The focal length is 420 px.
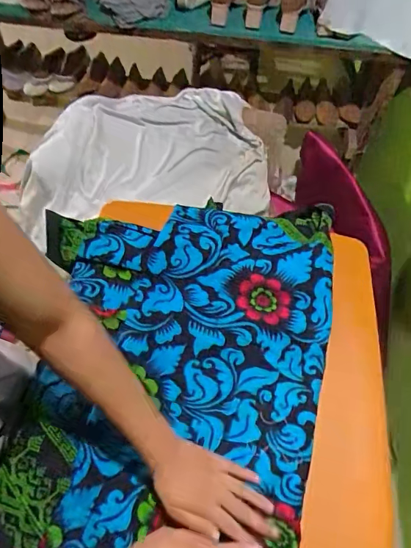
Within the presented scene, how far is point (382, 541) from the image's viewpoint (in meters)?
0.655

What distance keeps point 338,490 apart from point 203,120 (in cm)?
82.8

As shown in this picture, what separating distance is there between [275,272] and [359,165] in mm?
1272

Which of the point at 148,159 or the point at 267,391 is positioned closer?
the point at 267,391

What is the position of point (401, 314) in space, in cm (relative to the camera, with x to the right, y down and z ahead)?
(55.4, 11.5, 118.1)

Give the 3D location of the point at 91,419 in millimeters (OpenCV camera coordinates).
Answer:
(-148, 190, 544)

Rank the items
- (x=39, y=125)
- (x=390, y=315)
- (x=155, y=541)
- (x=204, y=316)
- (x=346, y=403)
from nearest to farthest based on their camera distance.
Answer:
(x=155, y=541)
(x=204, y=316)
(x=346, y=403)
(x=390, y=315)
(x=39, y=125)

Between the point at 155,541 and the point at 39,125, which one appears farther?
the point at 39,125

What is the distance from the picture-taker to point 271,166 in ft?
4.030

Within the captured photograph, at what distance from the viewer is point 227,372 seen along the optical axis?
59.6 cm

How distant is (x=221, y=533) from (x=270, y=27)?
4.232 ft

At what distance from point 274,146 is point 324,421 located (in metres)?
0.773

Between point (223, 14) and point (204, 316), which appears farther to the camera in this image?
point (223, 14)

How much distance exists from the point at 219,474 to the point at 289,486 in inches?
3.69

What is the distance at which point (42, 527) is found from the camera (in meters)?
0.489

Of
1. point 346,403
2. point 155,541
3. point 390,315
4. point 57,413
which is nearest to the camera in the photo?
point 155,541

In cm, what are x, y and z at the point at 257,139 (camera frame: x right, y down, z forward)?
(13.7, -35.6, 111.1)

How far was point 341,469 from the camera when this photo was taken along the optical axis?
2.321 feet

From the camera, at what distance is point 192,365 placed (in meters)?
0.595

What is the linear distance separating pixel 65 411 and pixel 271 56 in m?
2.011

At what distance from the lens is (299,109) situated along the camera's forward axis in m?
1.610

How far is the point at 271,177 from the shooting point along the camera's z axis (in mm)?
1265

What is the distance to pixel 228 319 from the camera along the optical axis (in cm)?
62.0
